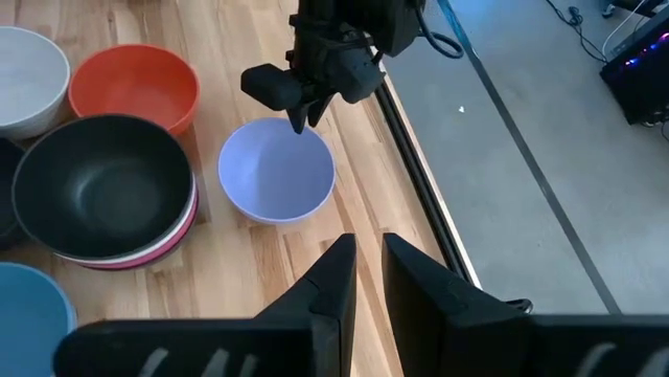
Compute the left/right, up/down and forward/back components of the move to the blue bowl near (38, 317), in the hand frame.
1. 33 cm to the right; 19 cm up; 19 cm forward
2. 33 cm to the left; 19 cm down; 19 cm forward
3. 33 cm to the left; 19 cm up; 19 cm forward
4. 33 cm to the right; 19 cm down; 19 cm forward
2.
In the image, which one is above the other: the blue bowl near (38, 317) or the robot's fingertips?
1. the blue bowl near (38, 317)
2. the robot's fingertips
2.
